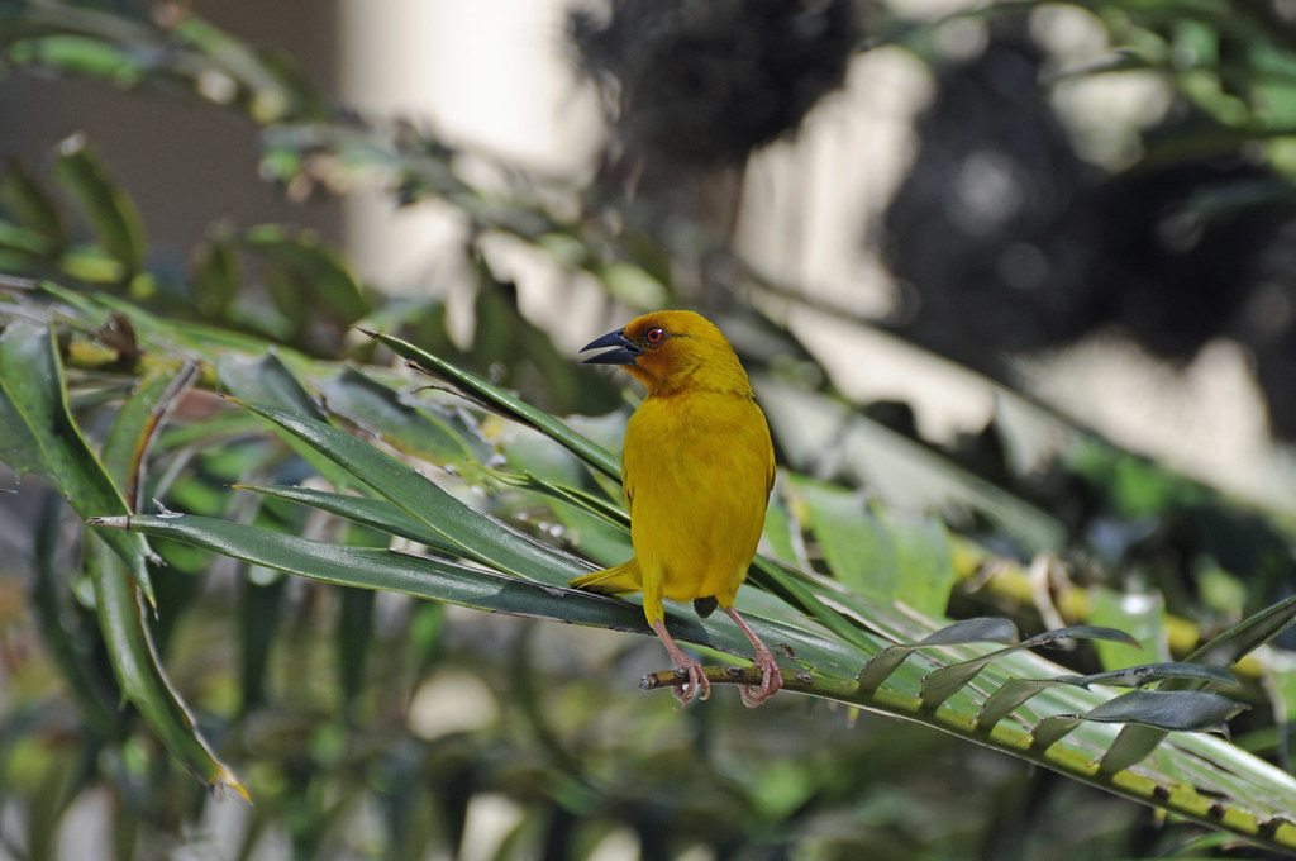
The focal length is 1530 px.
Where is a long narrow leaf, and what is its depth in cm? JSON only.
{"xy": [428, 500], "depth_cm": 44.0}
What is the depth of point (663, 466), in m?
0.444
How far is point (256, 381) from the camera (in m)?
0.547
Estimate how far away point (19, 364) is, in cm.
51.3
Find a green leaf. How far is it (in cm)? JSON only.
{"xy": [470, 588], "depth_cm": 43.5}
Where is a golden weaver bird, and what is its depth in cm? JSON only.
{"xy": [689, 479], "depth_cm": 44.1}
